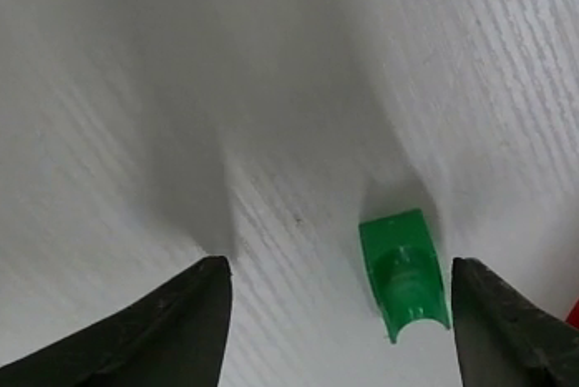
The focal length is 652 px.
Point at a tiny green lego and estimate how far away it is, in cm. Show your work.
Location: (401, 271)
Edges: (389, 215), (416, 320)
Span in the image = √((416 - 389)² + (320 - 215)²) = 108 px
Physical span ≈ 2.5 cm
Distance from the camera = focal length × physical span / span in the image = 652 × 2.5 / 108 = 15.1 cm
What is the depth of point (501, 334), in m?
0.10
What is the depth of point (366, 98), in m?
0.14
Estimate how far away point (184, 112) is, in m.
0.14
